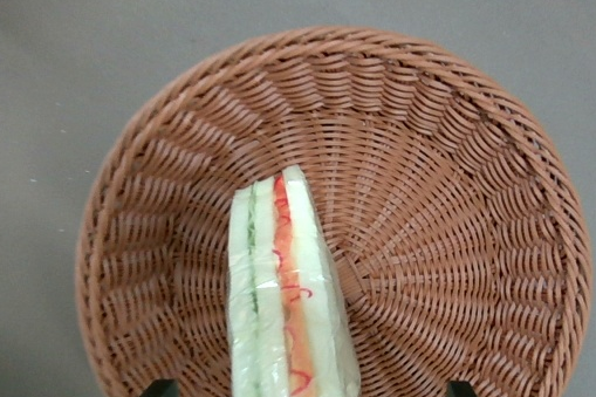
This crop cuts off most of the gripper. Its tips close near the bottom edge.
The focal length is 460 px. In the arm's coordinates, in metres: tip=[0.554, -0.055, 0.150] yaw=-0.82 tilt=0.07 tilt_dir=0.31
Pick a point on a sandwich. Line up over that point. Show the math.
Sandwich: pixel (282, 307)
Going straight down, the gripper lands at: (319, 351)
Offset right in the image ≈ -0.018 m
Offset up in the image ≈ 0.016 m
Image right, in the arm's axes = (cos(yaw), sin(yaw)) = (cos(-0.82), sin(-0.82)) = (0.682, -0.731)
Image up, in the arm's axes = (-sin(yaw), cos(yaw)) = (0.731, 0.682)
Move = offset right · image right + offset up · image up = -0.018 · (0.682, -0.731) + 0.016 · (0.731, 0.682) = (-0.001, 0.024) m
Target = tip + move = (0.554, -0.055) + (-0.001, 0.024) = (0.553, -0.031) m
Distance to move = √((-0.001)² + 0.024²) = 0.024 m
Lined up before moving (within 0.02 m)? 0.024 ≥ 0.02, so no
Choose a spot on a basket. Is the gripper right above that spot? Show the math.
Basket: pixel (464, 248)
Going straight down, the gripper lands at: (319, 351)
Offset right in the image ≈ 0.091 m
Offset up in the image ≈ 0.033 m
Image right, in the arm's axes = (cos(yaw), sin(yaw)) = (cos(-0.82), sin(-0.82)) = (0.682, -0.731)
Image up, in the arm's axes = (-sin(yaw), cos(yaw)) = (0.731, 0.682)
Move = offset right · image right + offset up · image up = 0.091 · (0.682, -0.731) + 0.033 · (0.731, 0.682) = (0.086, -0.044) m
Target = tip + move = (0.554, -0.055) + (0.086, -0.044) = (0.640, -0.099) m
Distance to move = √(0.086² + (-0.044)²) = 0.097 m
Lined up (within 0.02 m)? 0.097 ≥ 0.02, so no
